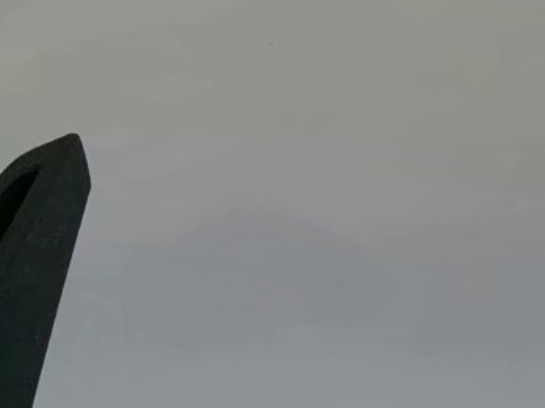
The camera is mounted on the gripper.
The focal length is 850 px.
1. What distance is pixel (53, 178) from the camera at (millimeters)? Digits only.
111
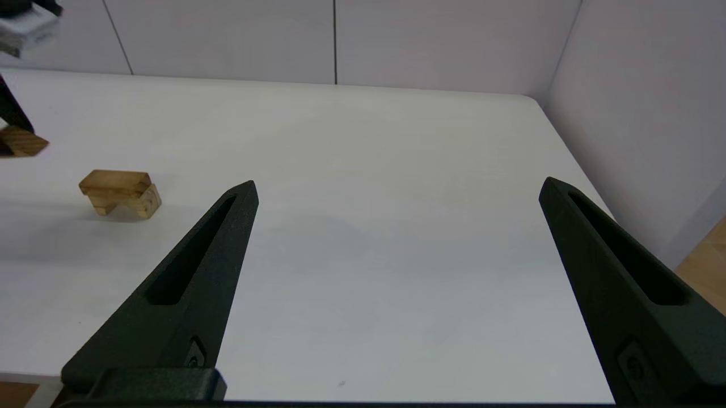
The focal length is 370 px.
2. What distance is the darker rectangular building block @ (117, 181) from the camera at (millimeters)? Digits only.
370
